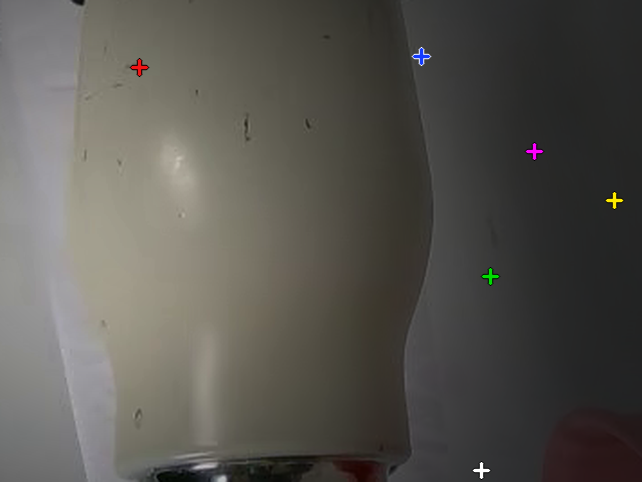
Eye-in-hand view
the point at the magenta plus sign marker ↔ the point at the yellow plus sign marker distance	64 mm.
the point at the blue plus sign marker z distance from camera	461 mm.
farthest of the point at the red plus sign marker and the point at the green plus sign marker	The point at the green plus sign marker.
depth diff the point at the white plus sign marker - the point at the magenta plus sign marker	196 mm.
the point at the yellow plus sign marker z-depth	263 mm.
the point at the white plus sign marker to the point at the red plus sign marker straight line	462 mm.
